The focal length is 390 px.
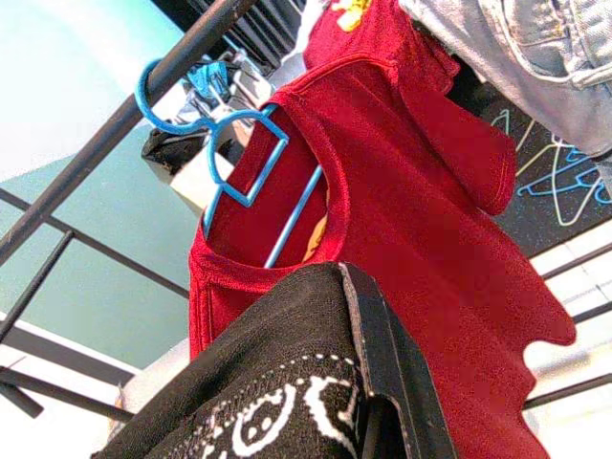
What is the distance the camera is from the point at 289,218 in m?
0.348

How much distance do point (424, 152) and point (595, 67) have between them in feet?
0.578

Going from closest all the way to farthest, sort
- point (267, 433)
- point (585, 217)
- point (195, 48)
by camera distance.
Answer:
point (267, 433), point (195, 48), point (585, 217)

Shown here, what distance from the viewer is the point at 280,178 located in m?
0.342

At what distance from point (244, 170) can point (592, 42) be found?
10.32 inches

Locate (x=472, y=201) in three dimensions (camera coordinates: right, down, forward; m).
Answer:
(0.200, -0.027, 0.460)

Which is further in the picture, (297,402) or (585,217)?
(585,217)

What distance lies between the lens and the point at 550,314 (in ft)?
1.724

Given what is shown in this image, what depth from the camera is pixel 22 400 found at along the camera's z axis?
663 millimetres

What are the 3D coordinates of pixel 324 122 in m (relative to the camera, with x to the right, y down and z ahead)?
(0.017, -0.091, 0.347)

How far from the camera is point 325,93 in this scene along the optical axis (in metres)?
0.352

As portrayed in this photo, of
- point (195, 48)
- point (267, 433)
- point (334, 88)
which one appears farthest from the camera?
point (334, 88)

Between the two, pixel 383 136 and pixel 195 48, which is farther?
pixel 383 136

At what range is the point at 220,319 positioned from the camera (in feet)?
0.960

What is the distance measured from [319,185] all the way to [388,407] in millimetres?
299

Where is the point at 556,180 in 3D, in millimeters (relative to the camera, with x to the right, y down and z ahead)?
(739, -128, 1127)

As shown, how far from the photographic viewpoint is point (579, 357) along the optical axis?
0.768m

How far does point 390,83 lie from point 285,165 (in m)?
0.143

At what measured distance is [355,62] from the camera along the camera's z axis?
368mm

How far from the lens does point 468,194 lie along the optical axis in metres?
0.456

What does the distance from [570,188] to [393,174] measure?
0.964m

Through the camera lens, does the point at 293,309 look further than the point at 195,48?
No

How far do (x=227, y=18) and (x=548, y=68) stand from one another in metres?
0.242
